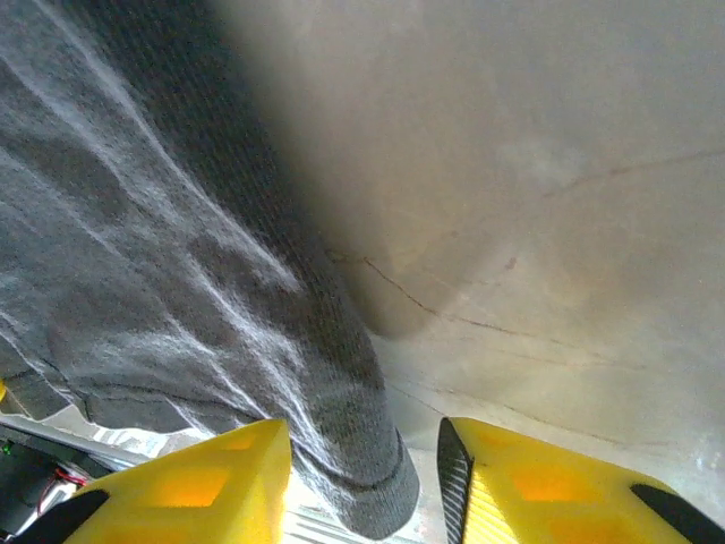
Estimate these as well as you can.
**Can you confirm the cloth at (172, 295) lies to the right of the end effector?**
No

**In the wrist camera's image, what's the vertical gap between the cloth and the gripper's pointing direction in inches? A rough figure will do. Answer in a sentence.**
The up/down move of the end effector in its own frame that lines it up with the cloth is 1 inch up.

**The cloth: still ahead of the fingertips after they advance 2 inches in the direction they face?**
No

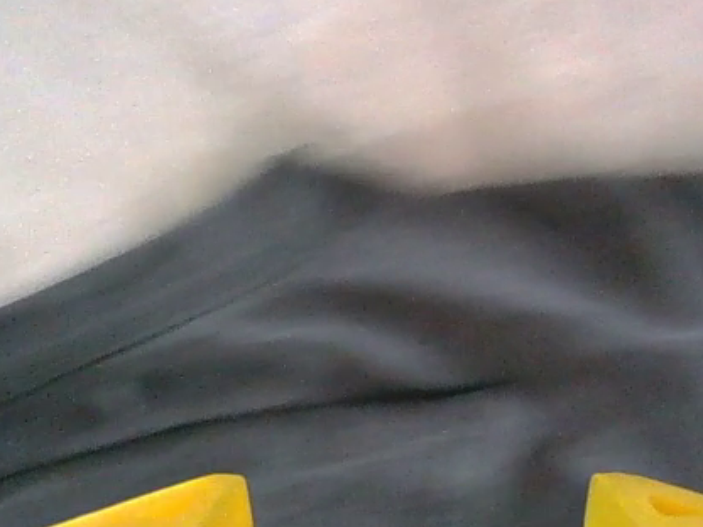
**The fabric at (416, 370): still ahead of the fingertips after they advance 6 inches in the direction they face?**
No

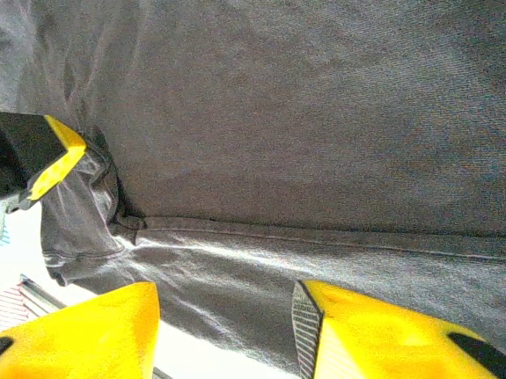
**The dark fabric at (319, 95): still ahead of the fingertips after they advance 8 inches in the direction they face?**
No

